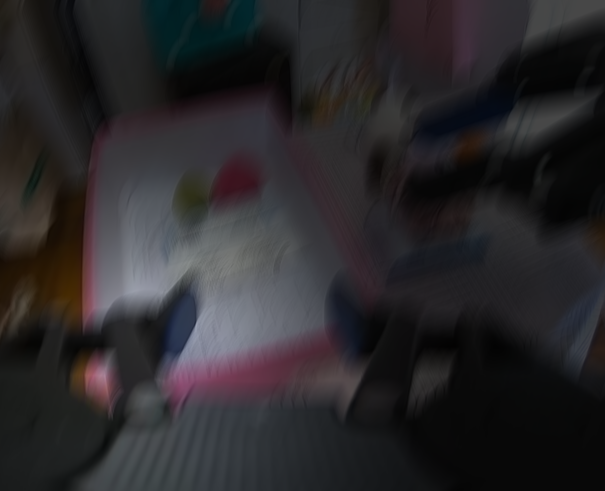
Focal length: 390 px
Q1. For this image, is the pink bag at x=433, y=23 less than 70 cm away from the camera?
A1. No

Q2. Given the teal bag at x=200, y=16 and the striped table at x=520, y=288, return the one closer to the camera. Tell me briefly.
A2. Closer: the striped table

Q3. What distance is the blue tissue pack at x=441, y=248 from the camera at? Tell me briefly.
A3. Somewhere near 40.8 cm.

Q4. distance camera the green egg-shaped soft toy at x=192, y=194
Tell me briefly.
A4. Close to 42.5 cm.

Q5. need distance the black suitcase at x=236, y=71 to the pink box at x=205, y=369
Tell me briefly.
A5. ~91.7 cm

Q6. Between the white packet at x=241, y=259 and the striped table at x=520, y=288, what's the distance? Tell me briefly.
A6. Straight line: 30.8 cm.

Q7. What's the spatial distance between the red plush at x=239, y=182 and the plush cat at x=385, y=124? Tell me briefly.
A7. Approximately 20.1 cm.

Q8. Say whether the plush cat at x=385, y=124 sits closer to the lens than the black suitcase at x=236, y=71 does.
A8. Yes

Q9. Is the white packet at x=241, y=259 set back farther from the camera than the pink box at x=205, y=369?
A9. Yes

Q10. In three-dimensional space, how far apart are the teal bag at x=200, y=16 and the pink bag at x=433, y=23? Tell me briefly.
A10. About 66.3 cm.

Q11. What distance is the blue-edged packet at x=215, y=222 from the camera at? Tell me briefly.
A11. The camera is 41.2 cm from the blue-edged packet at x=215, y=222.

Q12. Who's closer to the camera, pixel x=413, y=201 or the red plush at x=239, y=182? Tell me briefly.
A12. Should be pixel x=413, y=201.

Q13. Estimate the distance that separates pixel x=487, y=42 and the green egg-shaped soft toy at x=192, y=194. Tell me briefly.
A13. My estimate is 93.5 cm.

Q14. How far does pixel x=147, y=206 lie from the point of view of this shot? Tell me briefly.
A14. Roughly 44.9 cm.

